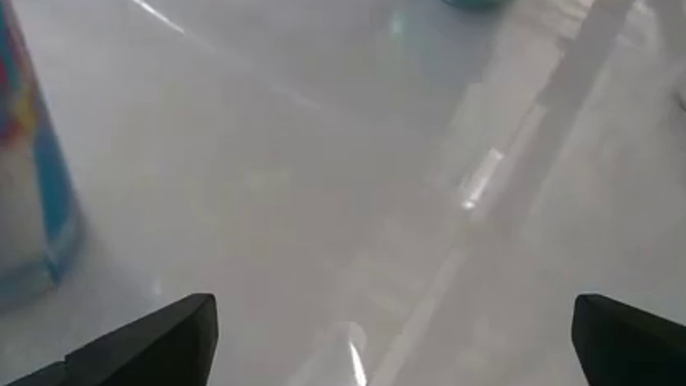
Check: point (471, 20) nearer than 28 inches to camera? yes
i need the depth for point (25, 305)
[inches] Tell me briefly. About 6.4 inches.
Is point (58, 295) at less than 3 inches from the camera? no
